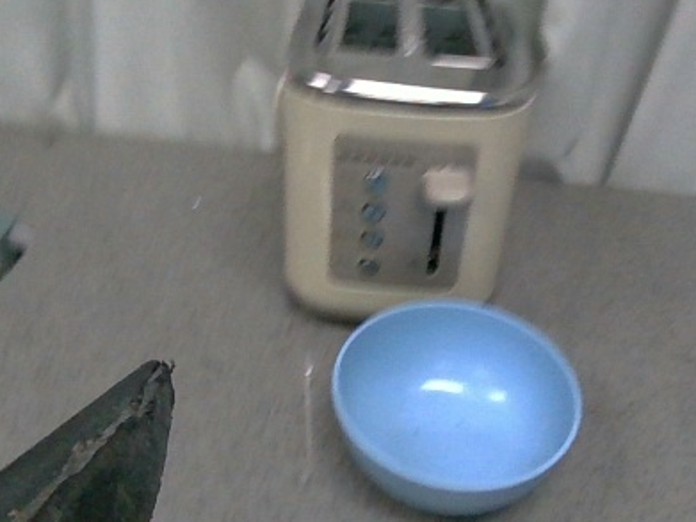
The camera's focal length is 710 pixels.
Q1. Report the depth value at the blue bowl at <456, 401>. Give it in centimetres. Number only.
A1. 44.7

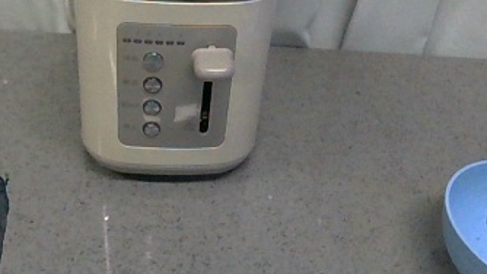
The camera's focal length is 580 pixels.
Q2. Report the depth value at the blue bowl at <473, 187>. Give it in centimetres. Number only.
A2. 45.0

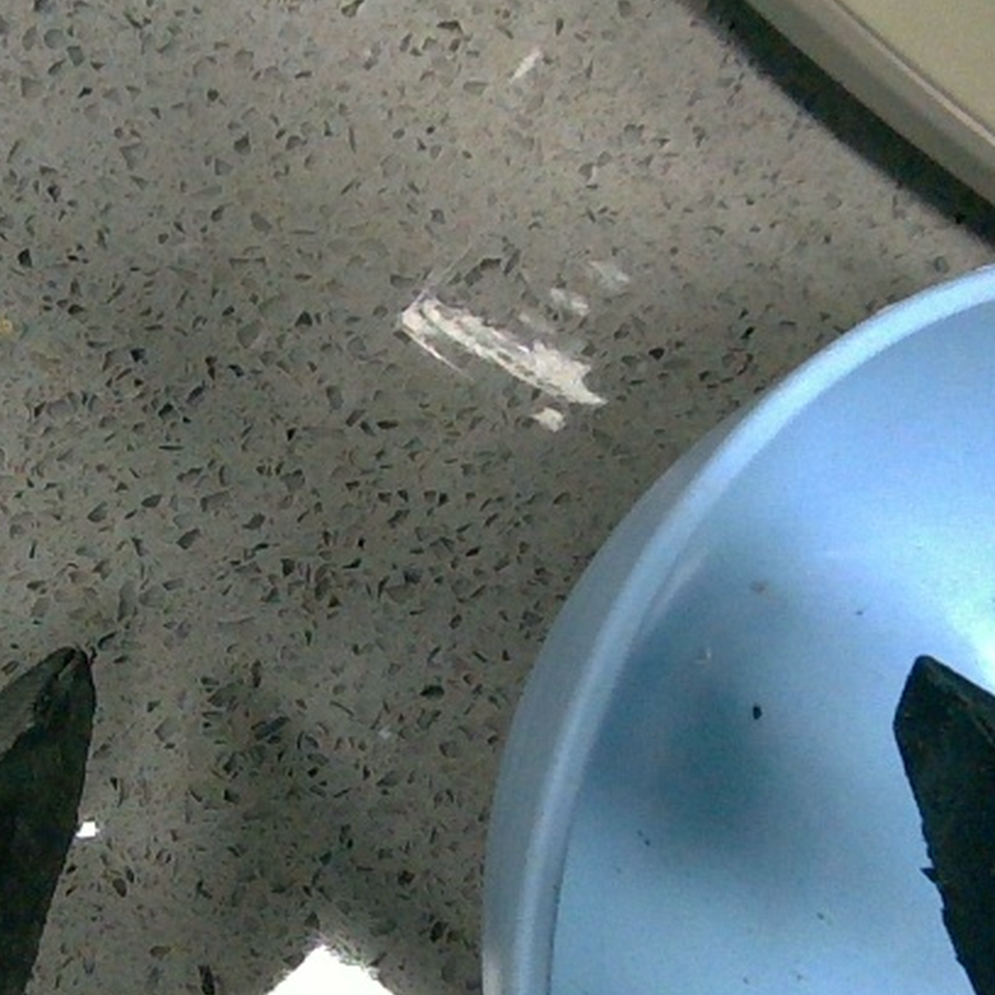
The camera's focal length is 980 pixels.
Q3. Report the depth value at the blue bowl at <952, 491>. Give it in centimetres. Number only.
A3. 13.2

